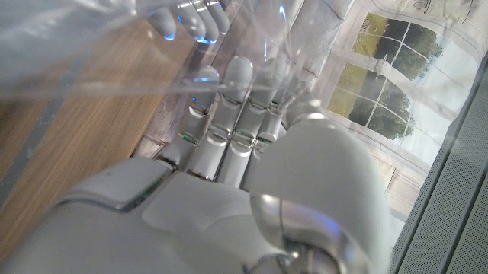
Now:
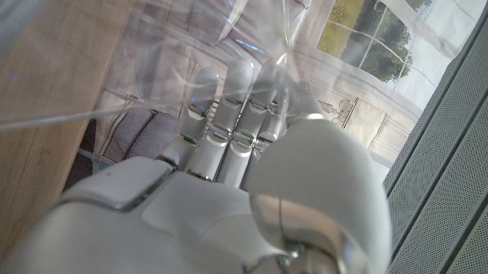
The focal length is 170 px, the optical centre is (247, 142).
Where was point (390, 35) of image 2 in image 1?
[391, 100]
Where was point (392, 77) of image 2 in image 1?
[397, 135]
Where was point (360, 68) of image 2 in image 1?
[367, 126]
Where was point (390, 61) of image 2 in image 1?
[393, 121]
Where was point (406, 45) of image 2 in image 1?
[406, 108]
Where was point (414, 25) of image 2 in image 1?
[412, 92]
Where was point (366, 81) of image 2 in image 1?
[373, 138]
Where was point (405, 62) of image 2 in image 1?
[408, 123]
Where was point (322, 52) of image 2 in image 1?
[332, 112]
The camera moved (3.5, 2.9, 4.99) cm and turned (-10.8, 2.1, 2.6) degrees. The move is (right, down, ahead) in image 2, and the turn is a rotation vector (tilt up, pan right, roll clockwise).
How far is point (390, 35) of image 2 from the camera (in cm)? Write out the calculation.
Same point in image 1: (391, 100)
Lens distortion: small, but non-square pixels can throw off triangulation
Estimated depth ≈ 45.4 cm
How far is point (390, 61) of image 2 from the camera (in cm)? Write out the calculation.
Same point in image 1: (393, 121)
Lens distortion: small, but non-square pixels can throw off triangulation
Estimated depth ≈ 46.7 cm
